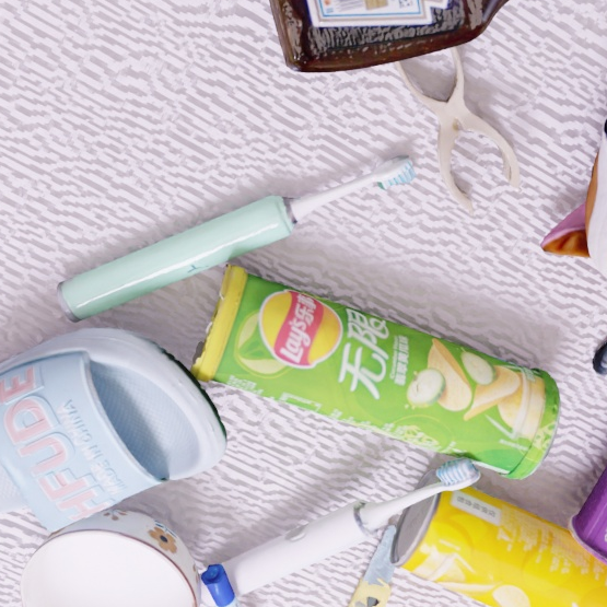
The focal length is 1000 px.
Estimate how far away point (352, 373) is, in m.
0.572
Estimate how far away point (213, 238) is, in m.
0.575
